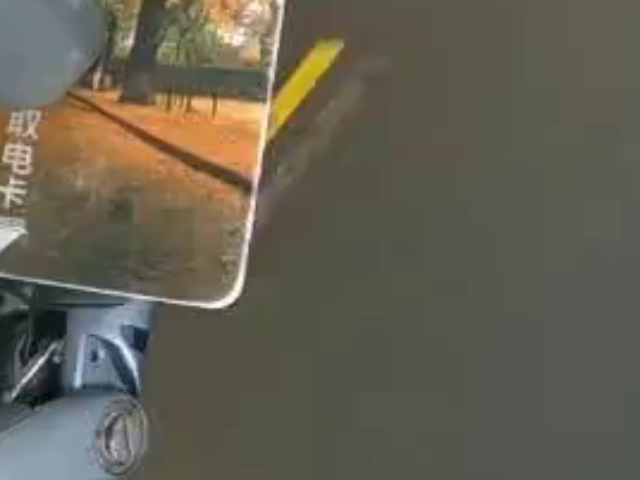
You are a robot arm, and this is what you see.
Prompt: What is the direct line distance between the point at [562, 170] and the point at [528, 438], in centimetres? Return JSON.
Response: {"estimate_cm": 5.6}

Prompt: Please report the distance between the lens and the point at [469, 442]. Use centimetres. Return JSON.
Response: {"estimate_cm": 17.7}

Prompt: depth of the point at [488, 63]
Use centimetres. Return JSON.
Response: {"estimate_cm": 23.8}

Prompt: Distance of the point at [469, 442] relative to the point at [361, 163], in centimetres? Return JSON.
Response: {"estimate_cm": 8.2}

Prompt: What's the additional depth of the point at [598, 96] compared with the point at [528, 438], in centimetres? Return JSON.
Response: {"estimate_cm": 4.1}

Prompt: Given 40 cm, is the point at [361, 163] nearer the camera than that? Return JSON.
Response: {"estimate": true}

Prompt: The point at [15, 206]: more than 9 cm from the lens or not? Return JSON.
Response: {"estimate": true}

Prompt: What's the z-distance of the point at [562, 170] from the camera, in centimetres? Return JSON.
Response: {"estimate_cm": 20.4}

